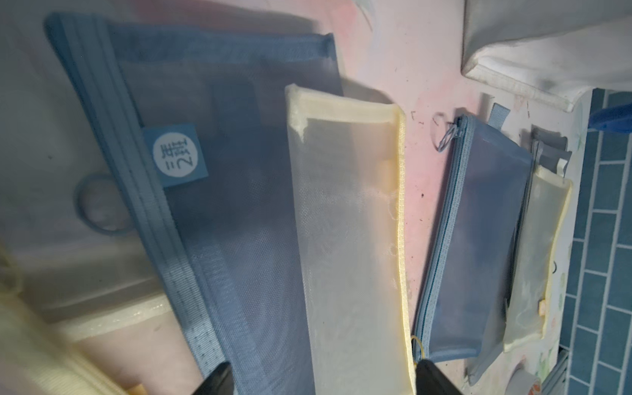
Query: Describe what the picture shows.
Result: Several blue and pale yellow see-through pouches lie on a light surface with pinkish stains, with blue tiles visible at the right edge.
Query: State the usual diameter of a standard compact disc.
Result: A standard compact disc is 12 centimetres across.
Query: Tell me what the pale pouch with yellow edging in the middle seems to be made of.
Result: thin, translucent mesh fabric
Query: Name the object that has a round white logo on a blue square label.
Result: a blue zippered mesh pouch
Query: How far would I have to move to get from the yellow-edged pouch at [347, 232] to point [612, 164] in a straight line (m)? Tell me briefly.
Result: Straight line: 0.679 metres.
